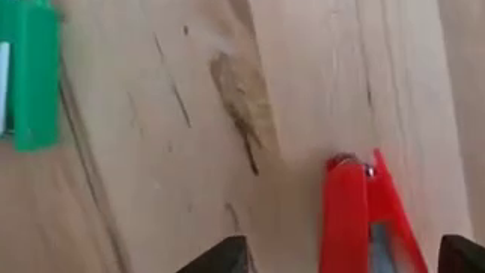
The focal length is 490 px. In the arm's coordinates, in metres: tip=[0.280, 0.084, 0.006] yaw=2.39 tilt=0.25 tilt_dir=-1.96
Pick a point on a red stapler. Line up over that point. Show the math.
Red stapler: at (366, 231)
Going straight down, the gripper lands at: (353, 253)
Error right in the picture ~ 0.002 m
Error up in the picture ~ 0.005 m
Picture right, in the arm's axes = (cos(yaw), sin(yaw)) = (cos(2.39), sin(2.39)) = (-0.731, 0.683)
Picture up, in the arm's axes = (-sin(yaw), cos(yaw)) = (-0.683, -0.731)
Move = error right * picture right + error up * picture up = 0.002 * (-0.731, 0.683) + 0.005 * (-0.683, -0.731) = (-0.005, -0.002) m
Target = tip + move = (0.280, 0.084) + (-0.005, -0.002) = (0.275, 0.082) m
Distance to move = sqrt((-0.005)**2 + (-0.002)**2) = 0.005 m
Lined up before the move (within 0.02 m)? 0.005 < 0.02, so yes
